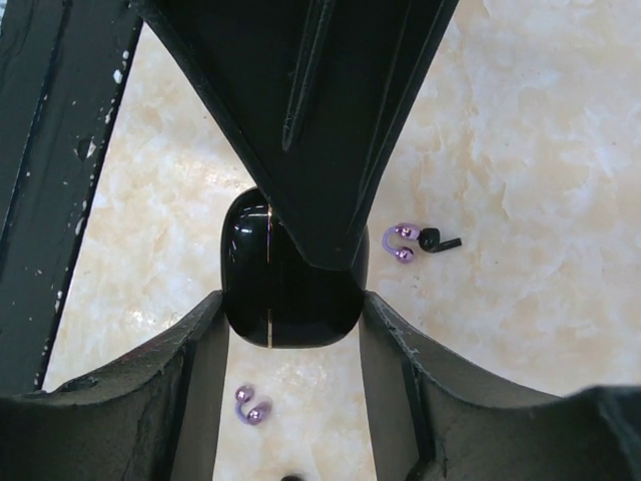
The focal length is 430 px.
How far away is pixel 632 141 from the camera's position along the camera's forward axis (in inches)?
12.18

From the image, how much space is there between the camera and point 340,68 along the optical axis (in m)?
0.093

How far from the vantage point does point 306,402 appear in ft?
1.078

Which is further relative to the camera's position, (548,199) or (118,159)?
(118,159)

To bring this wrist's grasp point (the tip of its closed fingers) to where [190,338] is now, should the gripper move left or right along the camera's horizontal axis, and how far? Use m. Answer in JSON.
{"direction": "left", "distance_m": 0.021}

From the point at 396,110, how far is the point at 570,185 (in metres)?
0.269

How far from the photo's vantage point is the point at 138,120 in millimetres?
343

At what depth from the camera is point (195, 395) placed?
0.309 feet

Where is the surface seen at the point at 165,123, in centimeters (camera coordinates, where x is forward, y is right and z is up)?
(34.1, -12.3, 9.3)

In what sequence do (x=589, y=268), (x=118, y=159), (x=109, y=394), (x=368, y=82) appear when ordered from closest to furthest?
(x=109, y=394), (x=368, y=82), (x=589, y=268), (x=118, y=159)

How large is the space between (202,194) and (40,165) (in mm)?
141

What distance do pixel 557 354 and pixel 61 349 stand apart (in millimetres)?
385

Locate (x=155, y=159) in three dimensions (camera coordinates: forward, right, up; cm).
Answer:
(34.2, -13.2, 6.4)

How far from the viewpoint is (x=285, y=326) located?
131 millimetres

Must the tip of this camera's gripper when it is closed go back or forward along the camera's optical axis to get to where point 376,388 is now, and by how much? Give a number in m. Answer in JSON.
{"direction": "back", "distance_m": 0.031}

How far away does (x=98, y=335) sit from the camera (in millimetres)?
344

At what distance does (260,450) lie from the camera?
1.088 ft

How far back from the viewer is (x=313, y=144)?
0.330 feet

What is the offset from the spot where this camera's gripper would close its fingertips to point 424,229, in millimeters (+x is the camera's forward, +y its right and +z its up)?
(167, 83, 29)

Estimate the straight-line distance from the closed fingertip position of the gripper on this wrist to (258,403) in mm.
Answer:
214

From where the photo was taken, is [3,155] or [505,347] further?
[3,155]

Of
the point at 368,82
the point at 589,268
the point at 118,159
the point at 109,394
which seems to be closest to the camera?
the point at 109,394

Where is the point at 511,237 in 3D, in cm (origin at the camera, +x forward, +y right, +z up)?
(31.6, 13.8, 0.2)

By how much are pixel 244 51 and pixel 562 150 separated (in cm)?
29.6

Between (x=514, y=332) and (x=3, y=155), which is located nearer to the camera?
(x=514, y=332)

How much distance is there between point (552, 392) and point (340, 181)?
290mm

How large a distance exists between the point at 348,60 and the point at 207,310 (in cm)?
7.4
